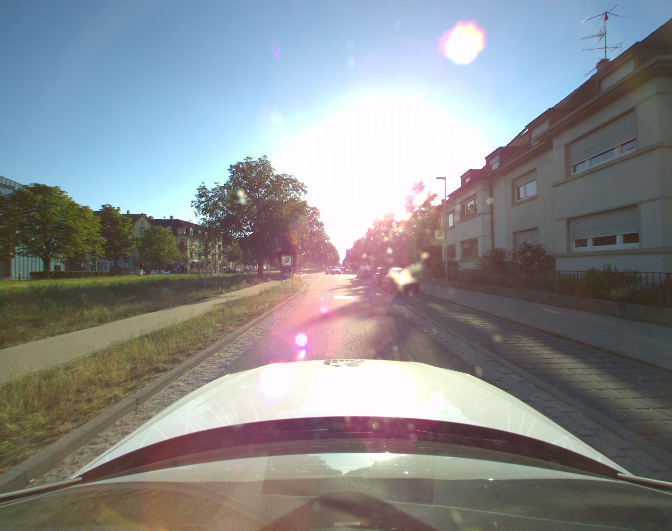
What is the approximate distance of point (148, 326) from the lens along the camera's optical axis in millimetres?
6467

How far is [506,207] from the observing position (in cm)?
1514

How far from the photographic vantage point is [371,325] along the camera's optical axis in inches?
272

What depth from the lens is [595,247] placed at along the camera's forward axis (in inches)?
369

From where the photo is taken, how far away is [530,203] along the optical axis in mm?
13231

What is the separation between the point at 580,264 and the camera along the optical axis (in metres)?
9.82

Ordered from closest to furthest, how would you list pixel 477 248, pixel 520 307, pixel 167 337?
pixel 167 337 < pixel 520 307 < pixel 477 248

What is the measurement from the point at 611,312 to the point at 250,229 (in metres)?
22.8

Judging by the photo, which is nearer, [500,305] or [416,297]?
[500,305]

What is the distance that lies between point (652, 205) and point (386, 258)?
1174 inches

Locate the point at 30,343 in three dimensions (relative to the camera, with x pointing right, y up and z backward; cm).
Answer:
(-624, -158, -506)

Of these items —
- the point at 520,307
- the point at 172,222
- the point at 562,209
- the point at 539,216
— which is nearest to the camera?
the point at 520,307

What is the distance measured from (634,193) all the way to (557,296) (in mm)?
3927

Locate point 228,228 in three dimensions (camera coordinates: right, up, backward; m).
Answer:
(-9.87, 3.11, -22.18)

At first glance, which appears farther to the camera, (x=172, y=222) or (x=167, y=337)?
(x=172, y=222)

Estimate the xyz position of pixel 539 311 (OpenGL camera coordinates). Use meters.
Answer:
(5.84, -1.39, -7.40)

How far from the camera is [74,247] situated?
27.2 m

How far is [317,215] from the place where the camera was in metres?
42.7

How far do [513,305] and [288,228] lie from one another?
66.8 feet

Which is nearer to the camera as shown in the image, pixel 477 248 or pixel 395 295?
pixel 395 295

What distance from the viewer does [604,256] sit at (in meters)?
8.90

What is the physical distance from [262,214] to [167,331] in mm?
17590

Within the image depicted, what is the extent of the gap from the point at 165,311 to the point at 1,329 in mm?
3665
